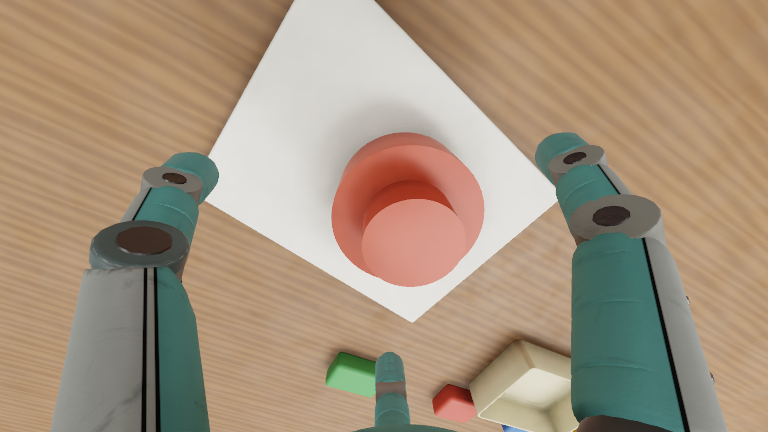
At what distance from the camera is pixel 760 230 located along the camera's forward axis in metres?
0.31

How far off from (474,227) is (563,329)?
0.27m

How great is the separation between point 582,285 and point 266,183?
0.24 meters

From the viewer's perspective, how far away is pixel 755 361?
0.42m

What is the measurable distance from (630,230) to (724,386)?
2.200 ft

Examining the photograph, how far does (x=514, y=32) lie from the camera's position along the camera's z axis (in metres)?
0.21

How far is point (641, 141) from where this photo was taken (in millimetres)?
255

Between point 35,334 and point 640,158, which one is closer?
point 640,158

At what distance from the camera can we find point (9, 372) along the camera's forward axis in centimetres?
37.4

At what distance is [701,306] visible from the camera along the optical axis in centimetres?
35.8

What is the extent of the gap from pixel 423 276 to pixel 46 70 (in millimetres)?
335

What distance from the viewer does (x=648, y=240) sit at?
0.07m

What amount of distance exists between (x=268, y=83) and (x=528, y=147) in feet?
0.76

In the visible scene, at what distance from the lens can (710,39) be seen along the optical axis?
0.22 meters

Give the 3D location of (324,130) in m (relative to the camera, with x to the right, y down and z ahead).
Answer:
(-0.050, -0.072, 0.228)

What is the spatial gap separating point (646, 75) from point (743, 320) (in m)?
0.40

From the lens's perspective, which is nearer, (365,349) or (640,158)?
(640,158)

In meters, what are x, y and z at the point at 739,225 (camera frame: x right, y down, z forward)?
(0.395, 0.011, 0.302)

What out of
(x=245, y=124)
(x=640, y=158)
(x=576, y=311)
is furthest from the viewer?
(x=640, y=158)

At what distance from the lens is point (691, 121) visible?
0.815ft

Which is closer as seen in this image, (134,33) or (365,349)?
(134,33)

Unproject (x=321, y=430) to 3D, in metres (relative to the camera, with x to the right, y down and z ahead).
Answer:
(-0.107, 0.367, 0.466)

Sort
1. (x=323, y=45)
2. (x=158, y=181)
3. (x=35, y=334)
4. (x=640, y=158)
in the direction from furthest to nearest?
(x=35, y=334)
(x=640, y=158)
(x=323, y=45)
(x=158, y=181)
